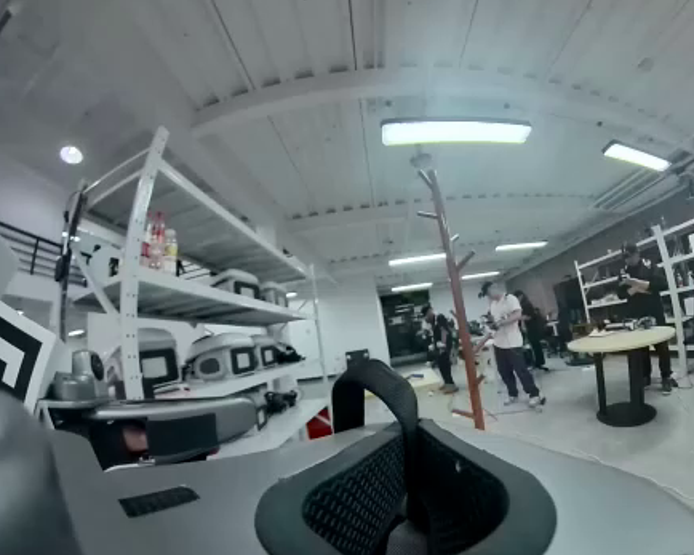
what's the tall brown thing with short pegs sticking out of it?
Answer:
a coat rack
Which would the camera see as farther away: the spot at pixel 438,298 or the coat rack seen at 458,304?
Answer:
The spot at pixel 438,298.
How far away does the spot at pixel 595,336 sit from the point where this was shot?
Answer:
1.48 m.
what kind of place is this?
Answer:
it's a big indoor workshop or lab with metal shelves and a few people around.
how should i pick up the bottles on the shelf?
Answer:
grip them gently around the middle and keep them upright
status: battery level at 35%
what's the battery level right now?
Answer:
35%
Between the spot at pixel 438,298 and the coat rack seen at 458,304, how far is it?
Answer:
4.85 m.
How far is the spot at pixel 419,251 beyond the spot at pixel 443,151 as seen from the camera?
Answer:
2.83 m.
